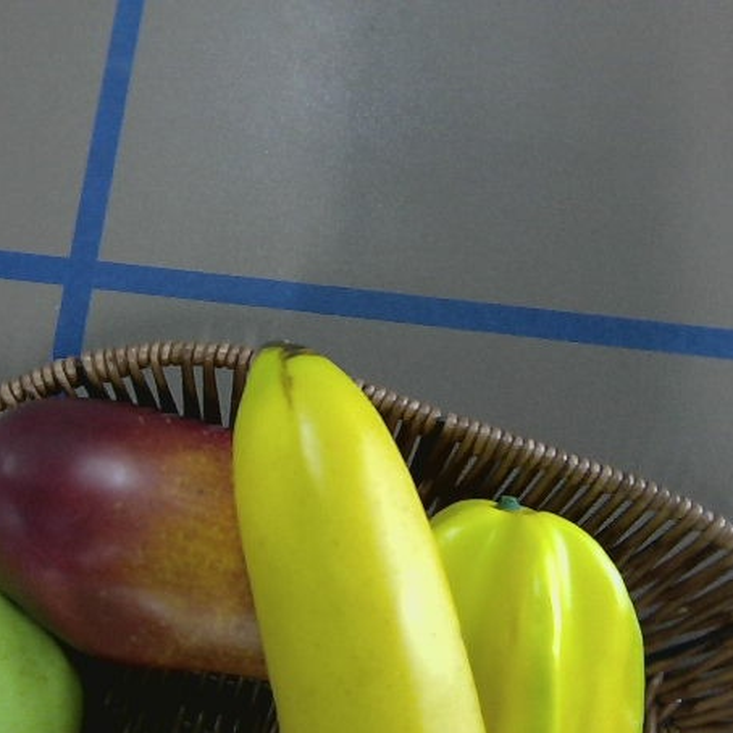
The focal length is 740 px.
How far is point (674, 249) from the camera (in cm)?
25.3
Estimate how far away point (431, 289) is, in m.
0.254
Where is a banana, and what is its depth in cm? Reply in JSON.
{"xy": [370, 678], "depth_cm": 14.7}
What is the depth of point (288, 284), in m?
0.256
